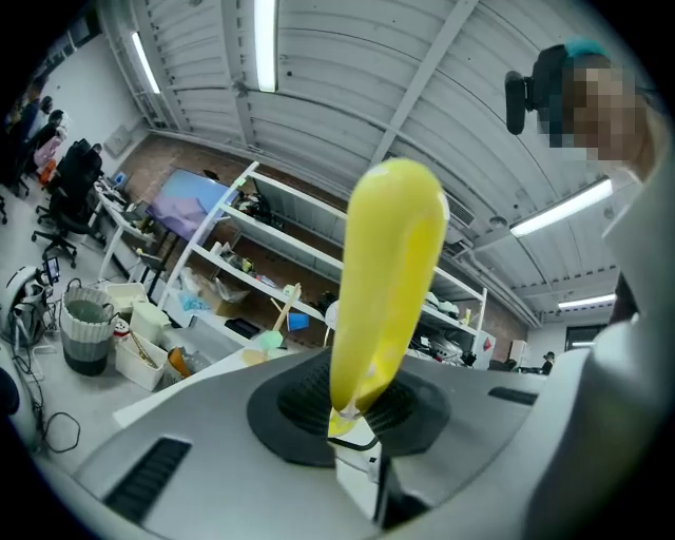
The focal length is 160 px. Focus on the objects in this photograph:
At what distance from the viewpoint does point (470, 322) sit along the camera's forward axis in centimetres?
162.7

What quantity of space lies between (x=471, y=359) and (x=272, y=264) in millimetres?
2441

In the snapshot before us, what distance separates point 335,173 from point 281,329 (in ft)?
7.592

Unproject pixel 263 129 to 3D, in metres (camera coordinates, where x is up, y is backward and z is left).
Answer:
(2.148, -1.860, 1.184)

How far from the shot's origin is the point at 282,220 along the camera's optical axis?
6.297 ft

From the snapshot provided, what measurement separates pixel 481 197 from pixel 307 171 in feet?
7.600

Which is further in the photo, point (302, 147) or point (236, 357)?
point (302, 147)

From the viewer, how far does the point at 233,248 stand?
5.675ft

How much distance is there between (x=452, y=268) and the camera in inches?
95.69

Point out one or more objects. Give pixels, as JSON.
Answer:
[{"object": "shelves", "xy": [249, 258]}, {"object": "yellow balloon", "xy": [385, 285]}, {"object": "bin", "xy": [87, 332]}]

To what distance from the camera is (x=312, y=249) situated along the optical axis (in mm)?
1257

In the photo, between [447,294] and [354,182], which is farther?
[354,182]

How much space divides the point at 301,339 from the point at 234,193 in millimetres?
1669

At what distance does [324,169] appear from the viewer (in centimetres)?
227.2

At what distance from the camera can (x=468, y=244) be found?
1988 mm

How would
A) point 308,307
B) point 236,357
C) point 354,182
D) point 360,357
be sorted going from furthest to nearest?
1. point 354,182
2. point 308,307
3. point 236,357
4. point 360,357

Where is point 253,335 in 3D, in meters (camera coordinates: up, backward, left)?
(-0.547, -1.133, 0.690)

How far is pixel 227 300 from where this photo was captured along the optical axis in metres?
1.109
